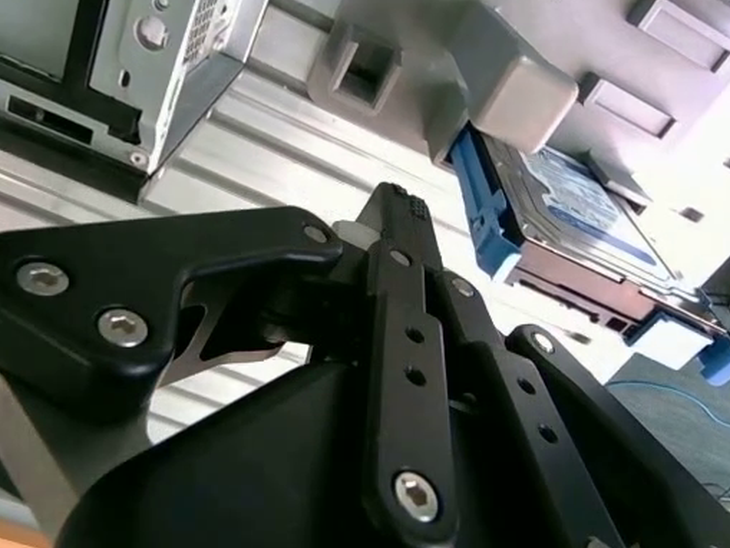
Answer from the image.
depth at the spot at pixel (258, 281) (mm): 102
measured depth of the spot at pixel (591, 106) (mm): 319
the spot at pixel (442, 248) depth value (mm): 394
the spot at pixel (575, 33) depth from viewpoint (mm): 306
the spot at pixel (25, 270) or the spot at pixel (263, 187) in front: spot at pixel (25, 270)
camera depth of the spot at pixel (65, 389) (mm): 69
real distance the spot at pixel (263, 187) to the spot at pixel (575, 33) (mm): 207
